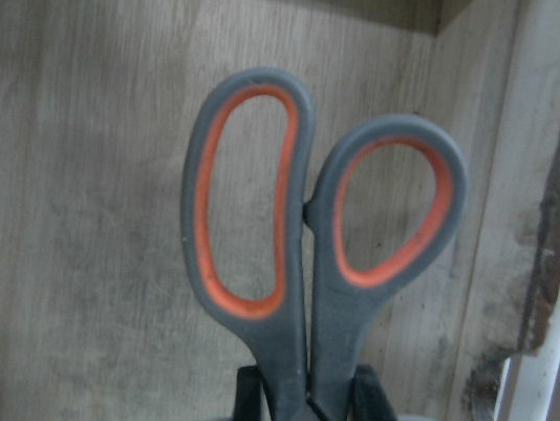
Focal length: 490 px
Estimate how far from the lens the spot at (162, 113) is.

18 centimetres

Find the real distance, not the image one, between the spot at (162, 113) and the handles at (320, 251).

9 centimetres

Which of the two, the spot at (149, 333) or the handles at (320, 251), is further from the camera?

the spot at (149, 333)

